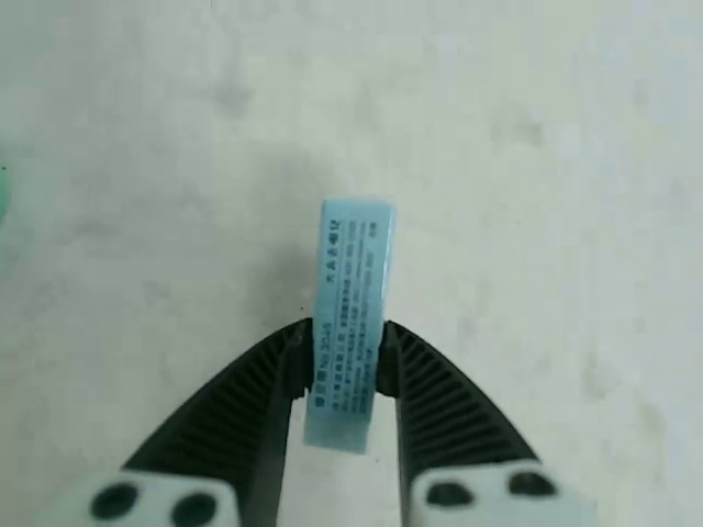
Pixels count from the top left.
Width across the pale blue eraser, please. Close to 1.7 centimetres.
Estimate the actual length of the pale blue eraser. I'd put the pale blue eraser at 6.4 centimetres.
